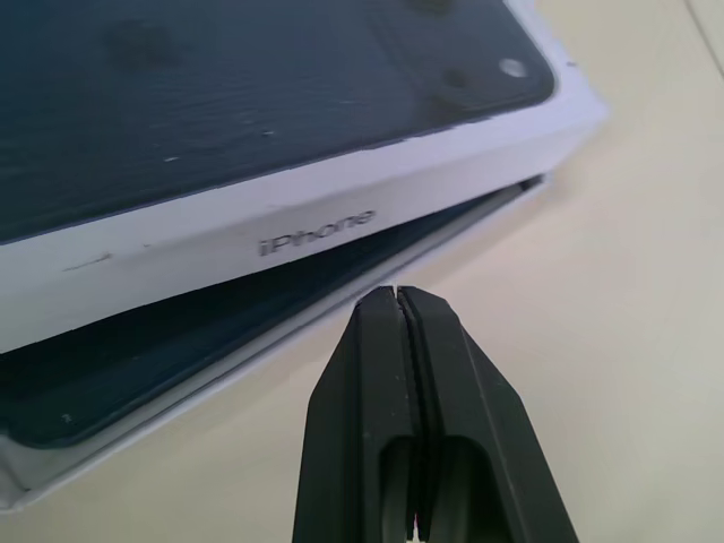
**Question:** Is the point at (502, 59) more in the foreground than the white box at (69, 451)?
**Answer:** nope

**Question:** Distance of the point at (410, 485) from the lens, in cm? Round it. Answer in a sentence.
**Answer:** Measured from the camera, the point at (410, 485) is 6 cm away.

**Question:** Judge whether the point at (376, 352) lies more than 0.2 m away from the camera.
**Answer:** nope

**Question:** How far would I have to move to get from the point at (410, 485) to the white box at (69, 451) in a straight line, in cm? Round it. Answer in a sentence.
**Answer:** From the point at (410, 485) to the white box at (69, 451) it is 8 cm.

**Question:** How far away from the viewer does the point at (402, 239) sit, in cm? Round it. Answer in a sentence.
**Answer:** The estimated depth of the point at (402, 239) from the camera is 14 cm.

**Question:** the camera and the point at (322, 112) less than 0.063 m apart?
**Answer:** nope

